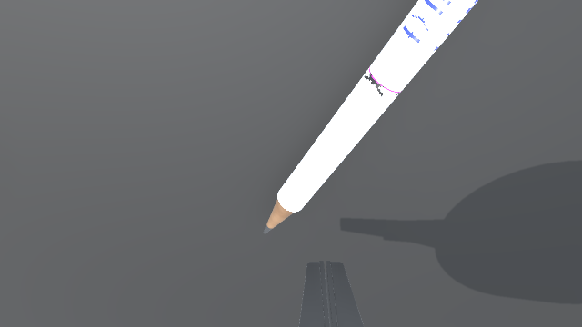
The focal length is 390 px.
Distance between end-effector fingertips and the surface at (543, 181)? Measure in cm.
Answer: 6.7 cm
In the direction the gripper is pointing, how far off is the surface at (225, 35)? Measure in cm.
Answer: 1.2 cm
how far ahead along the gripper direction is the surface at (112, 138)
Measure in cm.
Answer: 2.1 cm
